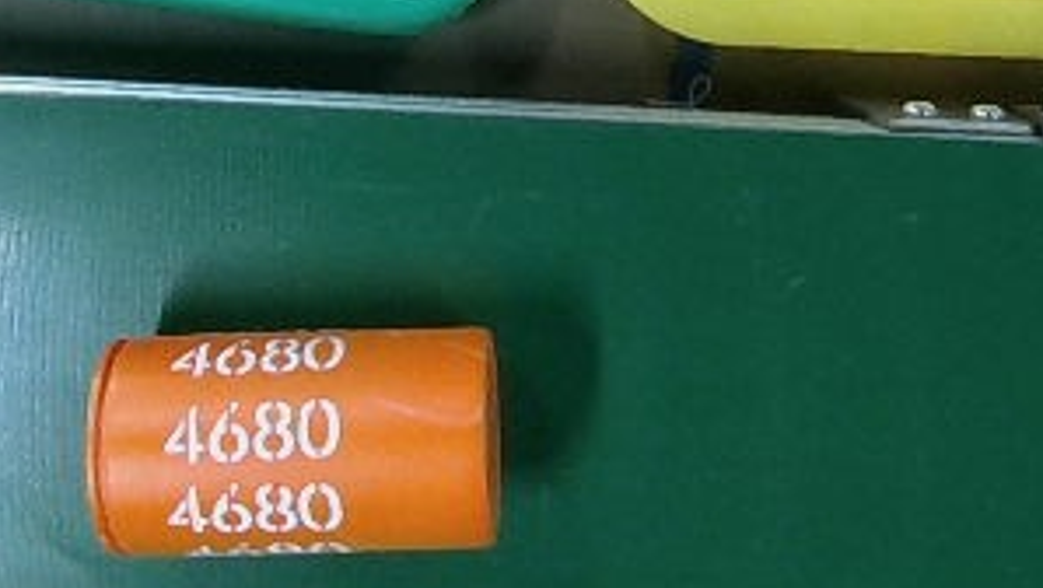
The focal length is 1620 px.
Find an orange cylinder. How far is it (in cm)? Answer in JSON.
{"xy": [229, 439], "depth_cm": 32.8}
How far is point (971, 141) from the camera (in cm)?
35.0
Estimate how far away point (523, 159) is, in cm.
35.1
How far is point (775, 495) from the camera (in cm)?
36.3
